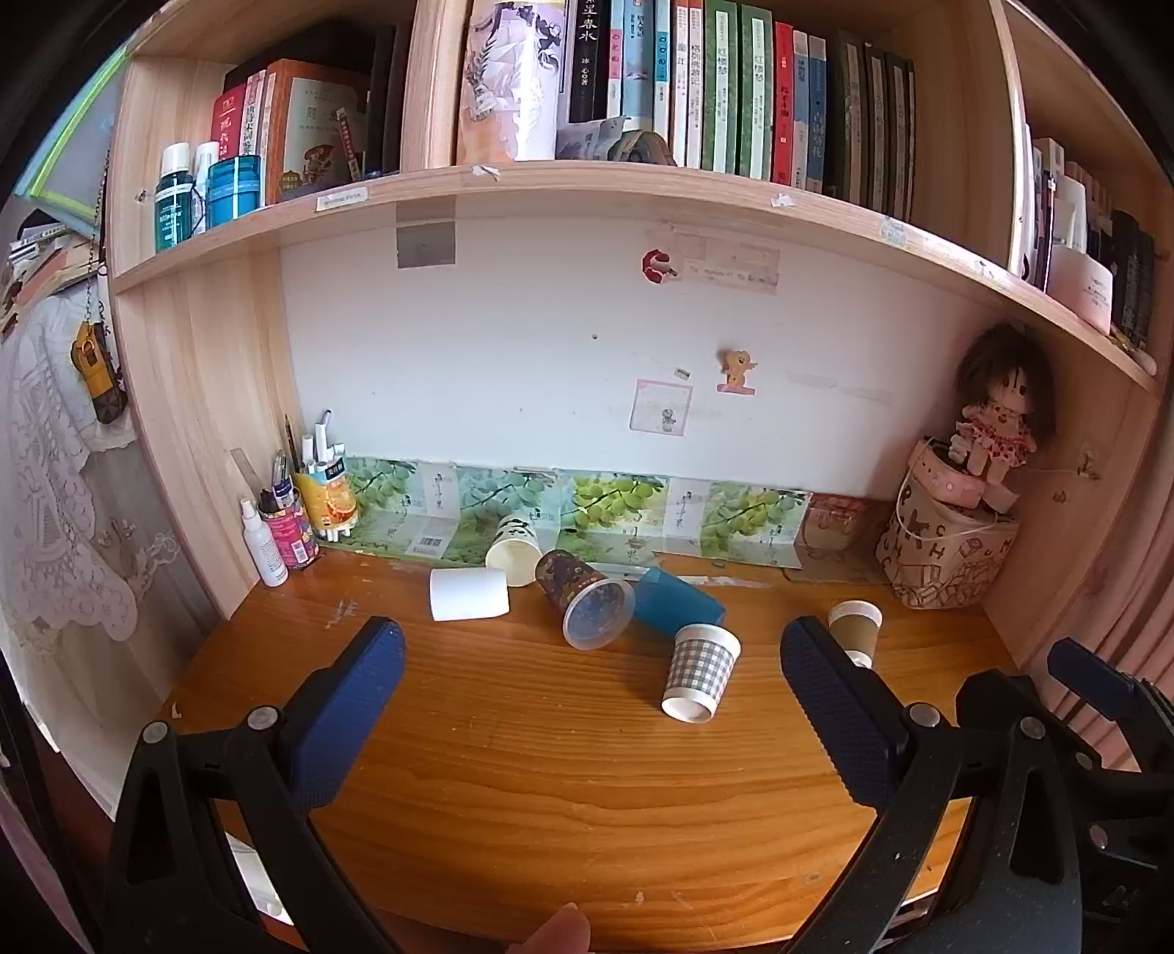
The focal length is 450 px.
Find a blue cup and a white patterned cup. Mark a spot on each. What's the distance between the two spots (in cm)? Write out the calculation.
Blue cup: at (676, 597), depth ≈ 48.8 cm
White patterned cup: at (513, 551), depth ≈ 54.8 cm
Difference across the image ≈ 19.6 cm
Depth difference = 54.8 - 48.8 = 6.0 cm
Distance = √(difference across the image² + depth difference²) = √(19.6² + 6.0²) = 20.5 cm
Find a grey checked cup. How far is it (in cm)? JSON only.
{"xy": [699, 671], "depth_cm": 39.7}
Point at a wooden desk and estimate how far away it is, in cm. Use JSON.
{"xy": [558, 778], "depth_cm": 35.0}
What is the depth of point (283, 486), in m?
0.466
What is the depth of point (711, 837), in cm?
29.7
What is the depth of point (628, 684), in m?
0.448
